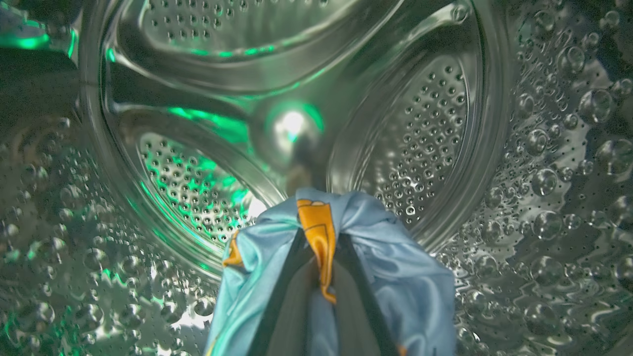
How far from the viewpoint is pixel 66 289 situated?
236 millimetres

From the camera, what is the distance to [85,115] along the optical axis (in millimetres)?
293

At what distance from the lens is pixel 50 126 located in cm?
24.9

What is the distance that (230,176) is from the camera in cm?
35.2

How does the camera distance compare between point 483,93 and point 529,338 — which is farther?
point 483,93

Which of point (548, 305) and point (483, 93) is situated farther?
point (483, 93)

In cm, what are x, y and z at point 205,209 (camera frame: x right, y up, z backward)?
(-17.4, -3.3, -38.3)

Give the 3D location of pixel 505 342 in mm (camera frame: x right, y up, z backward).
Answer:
(171, -140, -212)

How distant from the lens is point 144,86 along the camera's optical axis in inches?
11.99

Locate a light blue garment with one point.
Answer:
(396,276)

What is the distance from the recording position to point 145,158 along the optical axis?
0.350 metres

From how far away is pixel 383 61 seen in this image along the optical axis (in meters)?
0.284

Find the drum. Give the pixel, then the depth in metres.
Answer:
[420, 123], 0.322 metres

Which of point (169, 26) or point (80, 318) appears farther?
point (169, 26)

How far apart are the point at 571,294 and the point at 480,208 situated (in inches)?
5.28

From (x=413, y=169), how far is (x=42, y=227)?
17.28 inches

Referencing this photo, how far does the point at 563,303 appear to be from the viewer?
18.9 centimetres

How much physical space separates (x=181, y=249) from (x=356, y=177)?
29.8 centimetres

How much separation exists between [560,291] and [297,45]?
34.8 cm
